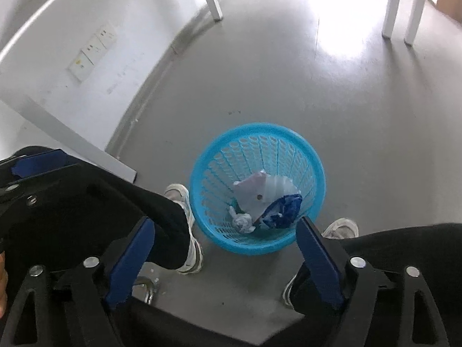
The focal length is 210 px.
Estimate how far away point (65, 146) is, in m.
0.486
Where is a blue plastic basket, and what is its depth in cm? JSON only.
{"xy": [248, 149], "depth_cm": 50.9}
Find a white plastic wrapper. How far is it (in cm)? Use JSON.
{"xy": [260, 190], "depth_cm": 55.0}
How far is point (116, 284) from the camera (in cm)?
6.7
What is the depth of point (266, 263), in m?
0.548
